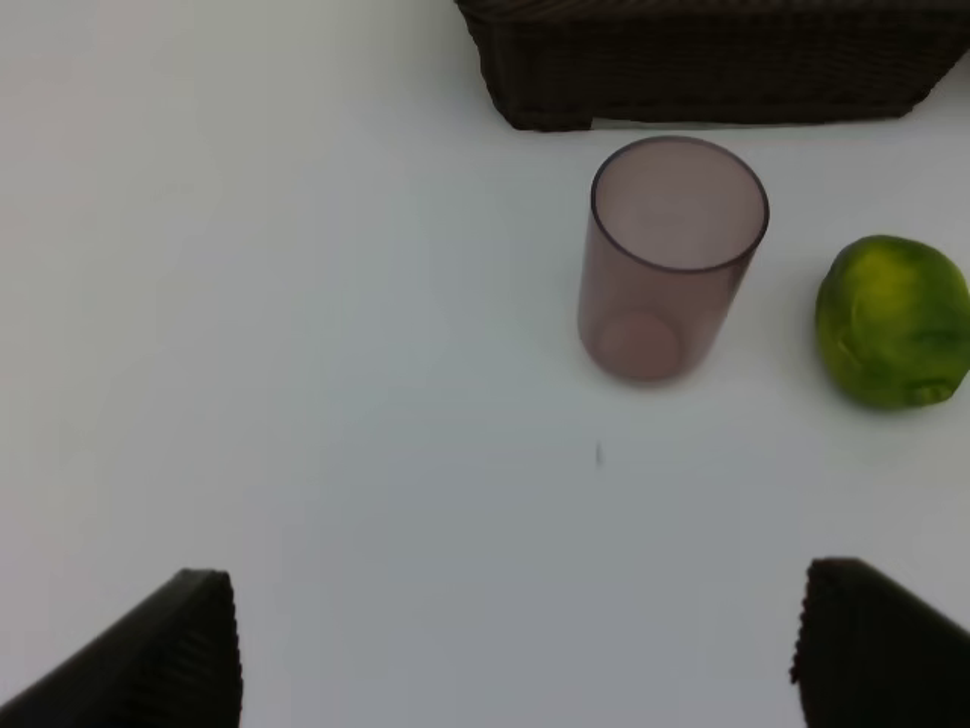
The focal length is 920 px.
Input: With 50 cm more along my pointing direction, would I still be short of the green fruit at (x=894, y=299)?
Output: No.
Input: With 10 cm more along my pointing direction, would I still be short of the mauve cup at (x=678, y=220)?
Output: Yes.
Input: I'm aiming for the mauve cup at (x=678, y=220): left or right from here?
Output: right
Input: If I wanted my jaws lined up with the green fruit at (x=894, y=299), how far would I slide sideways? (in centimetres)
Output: right by 16.6
